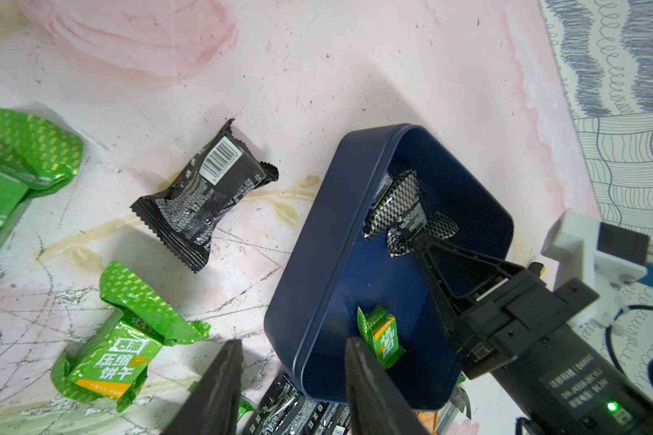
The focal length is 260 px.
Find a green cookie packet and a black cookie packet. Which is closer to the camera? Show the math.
Green cookie packet: pixel (5, 159), depth ≈ 12.3 cm
Black cookie packet: pixel (181, 212), depth ≈ 14.6 cm
Comparison: 12.3 < 14.6
Closer: green cookie packet
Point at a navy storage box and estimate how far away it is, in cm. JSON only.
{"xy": [315, 304], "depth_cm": 16.3}
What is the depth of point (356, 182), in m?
0.175
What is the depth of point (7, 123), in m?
0.124
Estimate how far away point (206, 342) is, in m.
0.189
